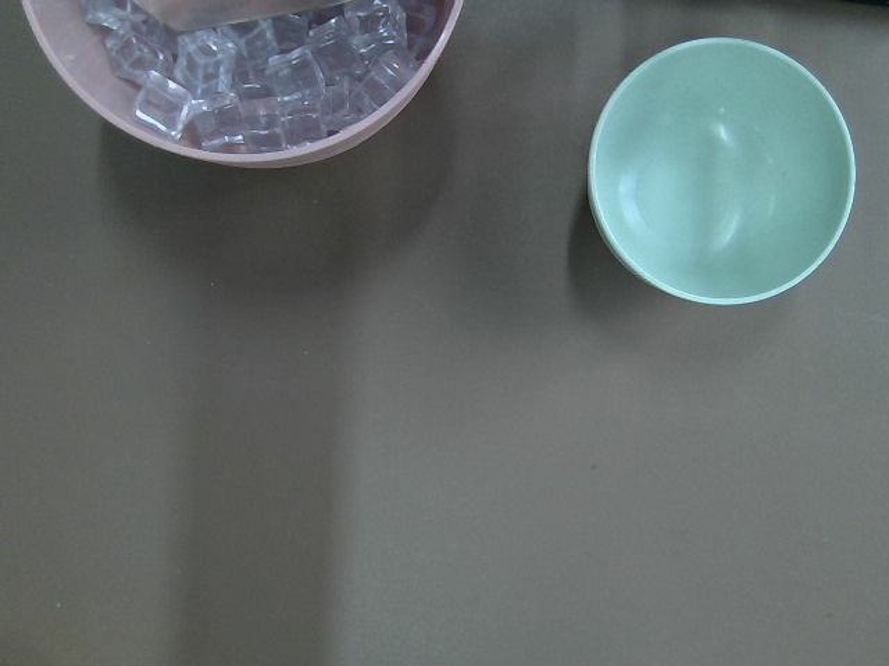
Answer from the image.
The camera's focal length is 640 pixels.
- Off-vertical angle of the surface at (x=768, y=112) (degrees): 24°
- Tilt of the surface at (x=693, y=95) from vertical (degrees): 27°
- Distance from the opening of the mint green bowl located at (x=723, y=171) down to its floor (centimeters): 5cm
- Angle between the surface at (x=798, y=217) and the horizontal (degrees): 65°
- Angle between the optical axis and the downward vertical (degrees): 2°
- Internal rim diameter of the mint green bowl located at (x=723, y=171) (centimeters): 13cm
